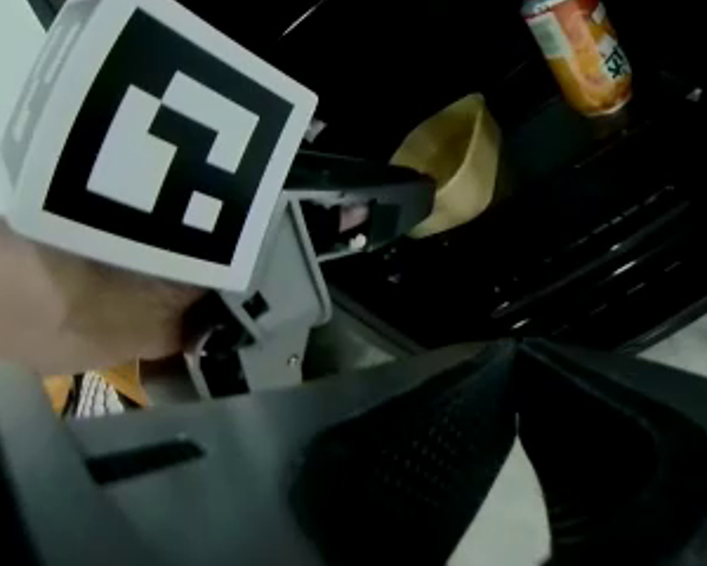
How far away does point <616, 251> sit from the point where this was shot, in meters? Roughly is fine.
0.28 m
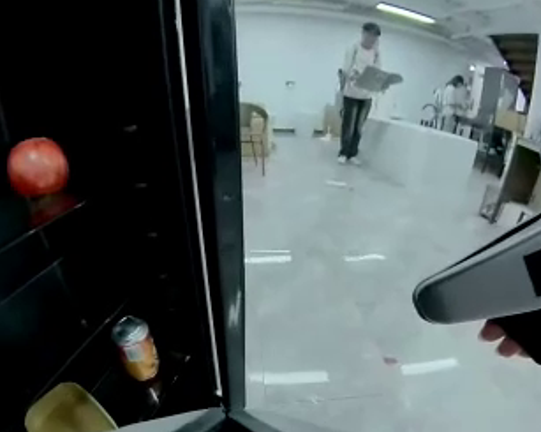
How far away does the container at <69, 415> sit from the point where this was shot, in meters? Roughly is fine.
0.27 m
